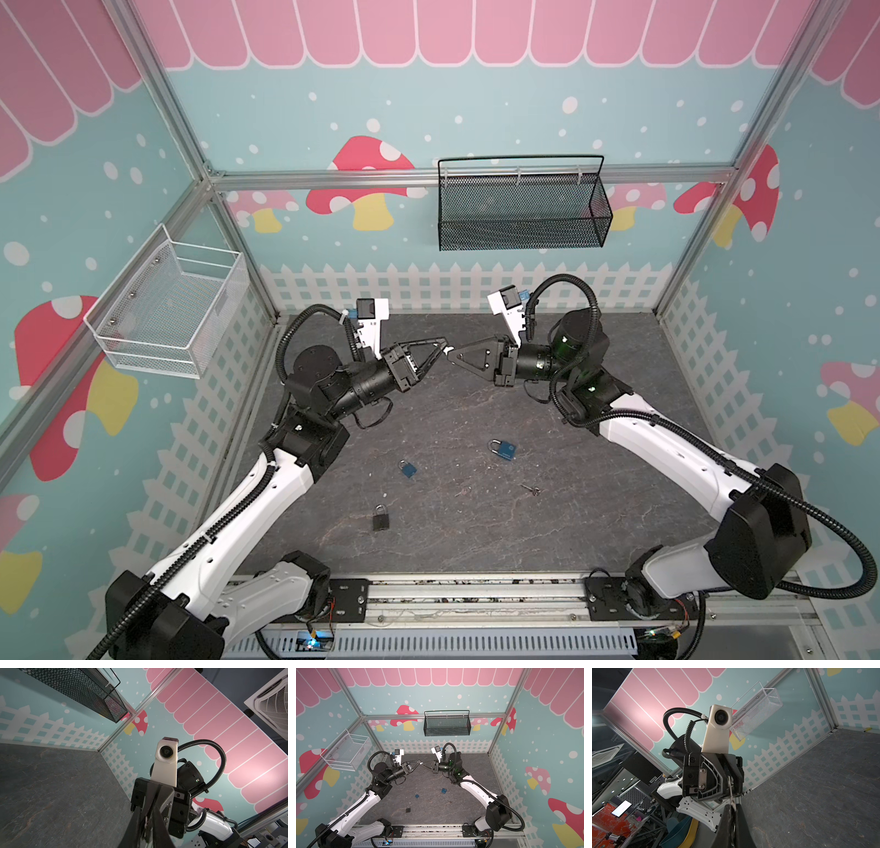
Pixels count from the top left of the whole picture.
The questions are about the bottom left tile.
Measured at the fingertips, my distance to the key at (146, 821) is 1.1 centimetres.
